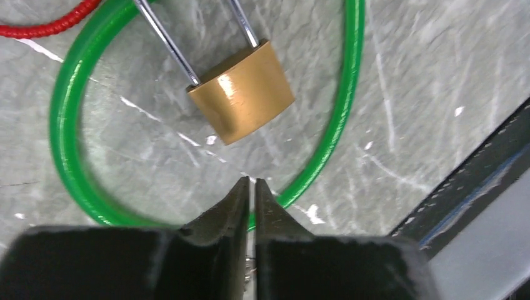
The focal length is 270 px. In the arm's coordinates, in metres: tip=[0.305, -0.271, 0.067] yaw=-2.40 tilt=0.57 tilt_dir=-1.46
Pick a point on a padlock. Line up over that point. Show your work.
Padlock: pixel (240, 94)
Spot straight below the gripper: (229, 145)
Offset right in the picture: about 0.003 m
Offset up in the picture: about 0.042 m
Picture right, in the arm's axes = (cos(yaw), sin(yaw)) = (cos(-2.40), sin(-2.40)) = (-0.737, -0.675)
Picture up, in the arm's axes = (-sin(yaw), cos(yaw)) = (0.675, -0.737)
Move = offset right * picture right + offset up * picture up = 0.003 * (-0.737, -0.675) + 0.042 * (0.675, -0.737) = (0.026, -0.033) m
Target = tip + move = (0.305, -0.271) + (0.026, -0.033) = (0.331, -0.304) m
Distance to move = sqrt(0.026^2 + (-0.033)^2) = 0.042 m
Lined up to begin with (within 0.02 m)? 0.042 >= 0.02, so no
